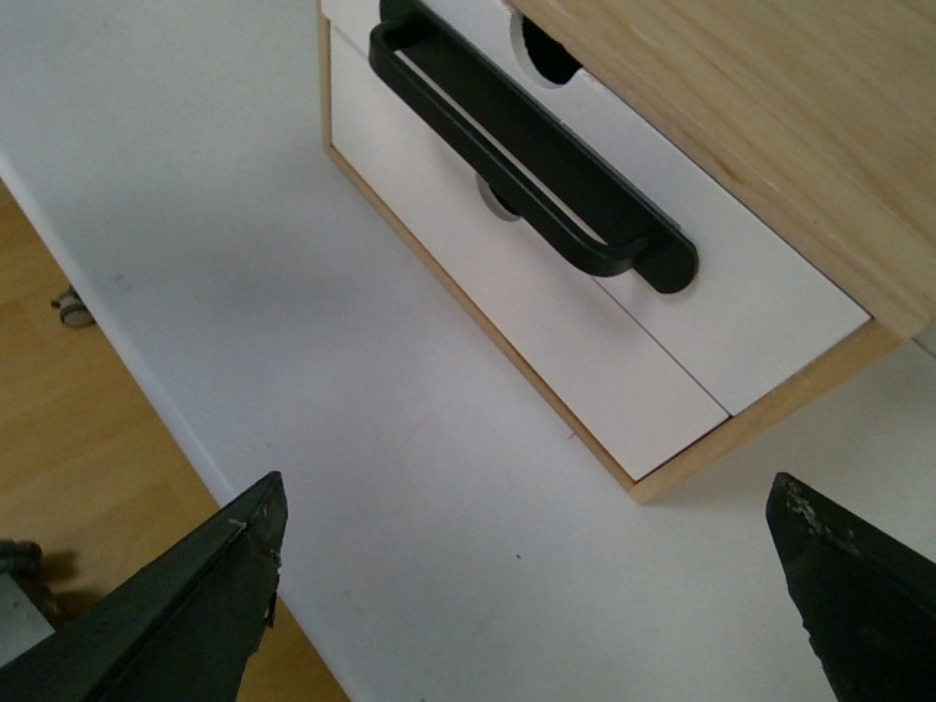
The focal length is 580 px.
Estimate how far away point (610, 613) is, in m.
0.325
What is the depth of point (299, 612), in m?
0.296
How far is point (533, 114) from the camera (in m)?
0.253
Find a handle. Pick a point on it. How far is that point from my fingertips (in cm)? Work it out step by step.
Where the fingertips would meet: pixel (514, 488), depth: about 10.0 cm
Handle: pixel (525, 146), depth: about 25.3 cm
Forward = object depth - fingertip depth = 25.3 - 10.0 = 15.3 cm
Right of the fingertips: about 1.7 cm
Down from the fingertips: about -11.4 cm
Total distance = sqrt(forward^2 + right^2 + down^2) = sqrt(15.3^2 + 1.7^2 + (-11.4)^2) = 19.2 cm
